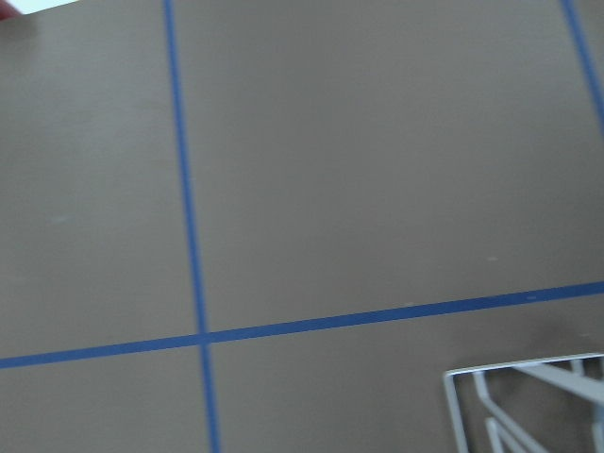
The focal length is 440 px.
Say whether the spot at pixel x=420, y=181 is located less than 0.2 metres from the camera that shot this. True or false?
False.
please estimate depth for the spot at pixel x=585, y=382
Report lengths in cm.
36.0 centimetres.
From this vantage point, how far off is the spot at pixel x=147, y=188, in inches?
18.1 inches.
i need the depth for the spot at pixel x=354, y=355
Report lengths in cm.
39.9 centimetres.
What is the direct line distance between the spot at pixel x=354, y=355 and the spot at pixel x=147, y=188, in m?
0.269 metres.
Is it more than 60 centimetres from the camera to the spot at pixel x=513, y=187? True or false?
False.
